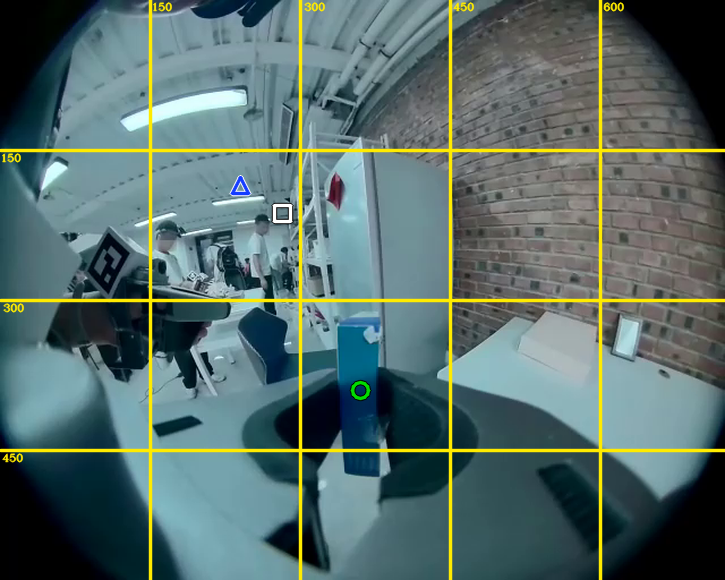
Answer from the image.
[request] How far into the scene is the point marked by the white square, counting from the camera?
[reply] about 3.68 meters
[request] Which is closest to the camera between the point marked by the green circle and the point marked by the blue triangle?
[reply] the point marked by the green circle
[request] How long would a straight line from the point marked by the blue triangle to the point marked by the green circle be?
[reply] about 4.36 meters
